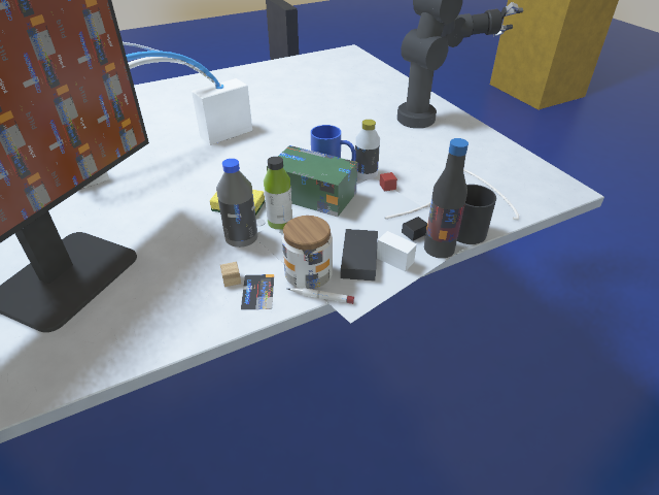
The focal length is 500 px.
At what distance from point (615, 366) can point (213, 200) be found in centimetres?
155.4

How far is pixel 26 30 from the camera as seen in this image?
2.343 ft

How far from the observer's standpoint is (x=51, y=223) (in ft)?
2.808

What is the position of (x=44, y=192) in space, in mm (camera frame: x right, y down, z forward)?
(-467, -90, 815)

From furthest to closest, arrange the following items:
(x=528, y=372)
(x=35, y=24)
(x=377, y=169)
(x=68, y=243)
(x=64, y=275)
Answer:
(x=528, y=372) → (x=377, y=169) → (x=68, y=243) → (x=64, y=275) → (x=35, y=24)

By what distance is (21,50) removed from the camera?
0.715m

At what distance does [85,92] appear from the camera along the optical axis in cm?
83.5

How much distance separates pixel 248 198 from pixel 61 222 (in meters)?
0.430

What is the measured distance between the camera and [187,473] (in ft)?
4.880

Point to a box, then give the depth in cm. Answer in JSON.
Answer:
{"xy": [319, 179], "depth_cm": 101.1}

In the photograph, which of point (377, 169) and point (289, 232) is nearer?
point (289, 232)

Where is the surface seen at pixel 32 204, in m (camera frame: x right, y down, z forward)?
(-0.479, -0.069, 0.800)

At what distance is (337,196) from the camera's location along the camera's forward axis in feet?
3.331

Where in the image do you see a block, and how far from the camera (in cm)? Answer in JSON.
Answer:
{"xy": [414, 228], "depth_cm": 98.0}

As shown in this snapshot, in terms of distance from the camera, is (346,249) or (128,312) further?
(346,249)

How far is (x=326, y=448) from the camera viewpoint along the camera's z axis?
1.548 meters

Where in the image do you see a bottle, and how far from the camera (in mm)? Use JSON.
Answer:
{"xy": [447, 203], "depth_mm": 869}

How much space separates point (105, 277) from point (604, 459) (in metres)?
1.516

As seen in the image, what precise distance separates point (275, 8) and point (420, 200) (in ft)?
6.394

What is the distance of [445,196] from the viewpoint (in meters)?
0.863
